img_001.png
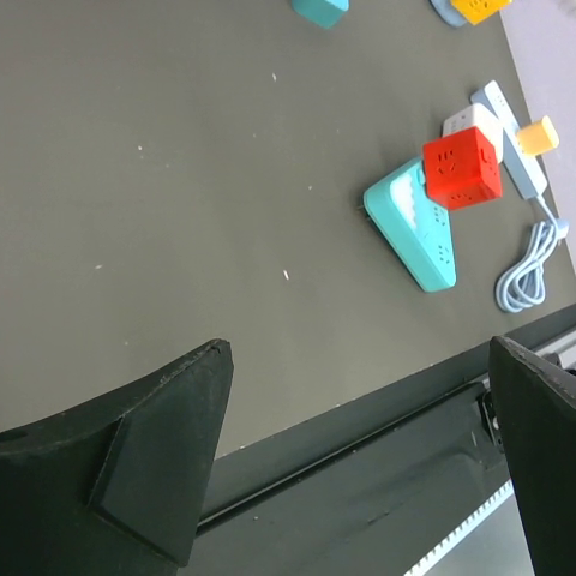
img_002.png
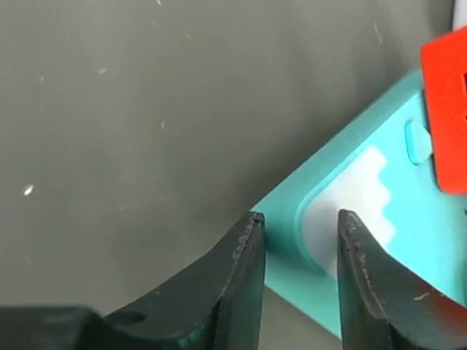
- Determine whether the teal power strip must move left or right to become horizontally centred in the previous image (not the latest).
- Left
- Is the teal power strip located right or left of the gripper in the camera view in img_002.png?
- Right
